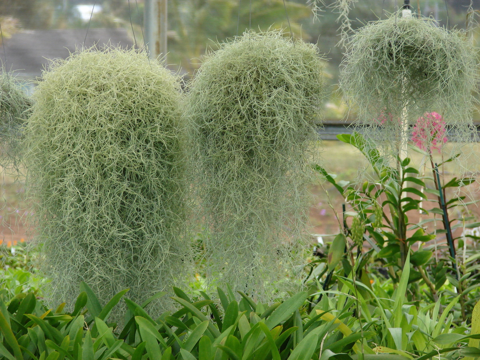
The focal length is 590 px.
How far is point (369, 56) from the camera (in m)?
1.506
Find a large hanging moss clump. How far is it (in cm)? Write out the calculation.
Pixel: (109, 175)
Endpoints: (103, 50), (117, 313)
Span in pixels = sqrt((117 - 103)^2 + (313 - 50)^2) = 263 px
Actual span ≈ 71.8 cm
Depth = focal length * actual span / span in pixels = 590 * 71.8 / 263 = 161.1 cm
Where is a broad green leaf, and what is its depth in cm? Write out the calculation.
Pixel: (401, 292)
Endpoints: (395, 327), (408, 252)
Span in pixels = sqrt((408 - 395)^2 + (327 - 252)^2) = 76 px
Actual span ≈ 21.8 cm
Depth = focal length * actual span / span in pixels = 590 * 21.8 / 76 = 169.2 cm
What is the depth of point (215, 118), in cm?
153.3
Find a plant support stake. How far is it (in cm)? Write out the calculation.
Pixel: (446, 217)
Endpoints: (435, 163), (457, 278)
Span in pixels = sqrt((457 - 435)^2 + (278 - 163)^2) = 117 px
Actual span ≈ 40.6 cm
Depth = focal length * actual span / span in pixels = 590 * 40.6 / 117 = 204.7 cm
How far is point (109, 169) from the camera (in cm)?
157.0
